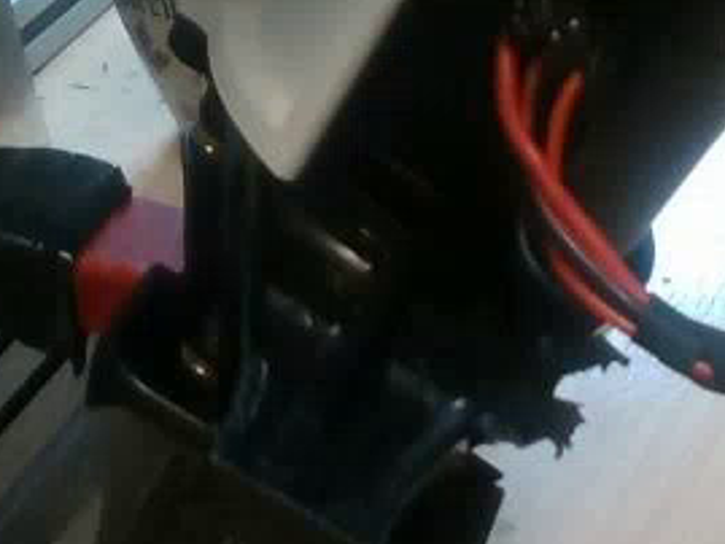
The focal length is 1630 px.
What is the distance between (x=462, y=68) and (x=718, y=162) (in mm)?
327

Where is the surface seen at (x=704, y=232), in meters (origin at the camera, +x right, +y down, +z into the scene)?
(0.103, -0.012, 0.486)

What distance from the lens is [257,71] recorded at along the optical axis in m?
0.206

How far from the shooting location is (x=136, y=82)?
0.583m

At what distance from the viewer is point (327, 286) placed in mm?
223

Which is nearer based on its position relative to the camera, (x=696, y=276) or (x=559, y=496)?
(x=559, y=496)

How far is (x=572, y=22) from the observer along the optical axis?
19.5cm

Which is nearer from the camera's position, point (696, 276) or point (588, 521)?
point (588, 521)

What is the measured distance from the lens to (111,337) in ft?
0.792

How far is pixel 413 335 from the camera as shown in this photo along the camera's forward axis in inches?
9.07

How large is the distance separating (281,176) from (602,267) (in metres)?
0.043

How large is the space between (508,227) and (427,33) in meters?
0.034

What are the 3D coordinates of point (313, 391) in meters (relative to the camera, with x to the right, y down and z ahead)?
(-0.007, 0.017, 0.229)

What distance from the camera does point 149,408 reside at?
0.773 feet

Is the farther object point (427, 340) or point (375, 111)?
point (427, 340)

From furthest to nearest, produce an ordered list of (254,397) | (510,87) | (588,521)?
1. (588,521)
2. (254,397)
3. (510,87)

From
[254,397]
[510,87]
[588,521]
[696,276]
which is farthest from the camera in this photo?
[696,276]

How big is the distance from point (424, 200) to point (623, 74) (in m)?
0.034

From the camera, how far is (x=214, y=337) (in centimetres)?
23.5

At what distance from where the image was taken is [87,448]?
1.191 feet

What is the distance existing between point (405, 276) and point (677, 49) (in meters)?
0.050

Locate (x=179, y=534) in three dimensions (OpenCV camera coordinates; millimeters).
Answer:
(-27, 39, 244)

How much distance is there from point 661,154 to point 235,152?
0.056 meters
